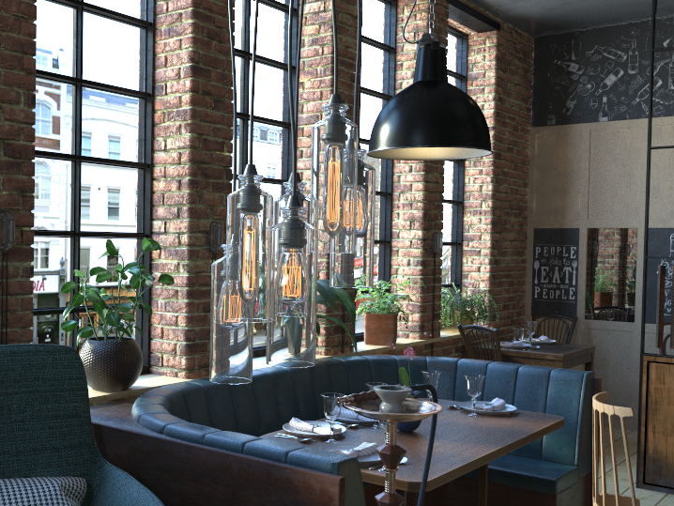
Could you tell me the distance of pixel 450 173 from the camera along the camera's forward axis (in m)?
6.94

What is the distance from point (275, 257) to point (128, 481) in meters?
1.67

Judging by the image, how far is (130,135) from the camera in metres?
3.88

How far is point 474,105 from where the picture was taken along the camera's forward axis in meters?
3.56

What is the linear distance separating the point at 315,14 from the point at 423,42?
57.7 inches

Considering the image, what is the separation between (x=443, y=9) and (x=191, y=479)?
4.35m

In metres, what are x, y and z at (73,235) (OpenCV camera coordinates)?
(-1.16, -0.08, 3.55)

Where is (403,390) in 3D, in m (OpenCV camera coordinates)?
(0.11, 0.24, 1.46)

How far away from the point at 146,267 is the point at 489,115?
3856 millimetres

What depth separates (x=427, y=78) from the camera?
11.9ft

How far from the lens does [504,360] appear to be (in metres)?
6.33

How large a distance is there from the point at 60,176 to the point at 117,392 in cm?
98

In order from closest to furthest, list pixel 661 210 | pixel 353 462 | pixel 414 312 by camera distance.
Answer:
pixel 353 462 < pixel 414 312 < pixel 661 210

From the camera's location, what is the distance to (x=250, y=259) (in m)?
1.37

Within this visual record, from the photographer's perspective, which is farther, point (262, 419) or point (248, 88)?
point (248, 88)

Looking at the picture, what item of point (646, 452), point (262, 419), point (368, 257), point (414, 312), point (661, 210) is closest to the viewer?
point (368, 257)

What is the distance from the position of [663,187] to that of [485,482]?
12.9ft

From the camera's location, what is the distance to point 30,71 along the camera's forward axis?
3035 mm

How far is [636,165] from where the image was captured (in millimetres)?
7163

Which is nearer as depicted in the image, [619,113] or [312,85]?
[312,85]

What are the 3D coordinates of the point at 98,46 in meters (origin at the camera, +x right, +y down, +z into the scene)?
(-1.09, -0.95, 3.70)

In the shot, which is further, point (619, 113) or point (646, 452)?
point (619, 113)

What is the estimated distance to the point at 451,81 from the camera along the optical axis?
22.7 feet
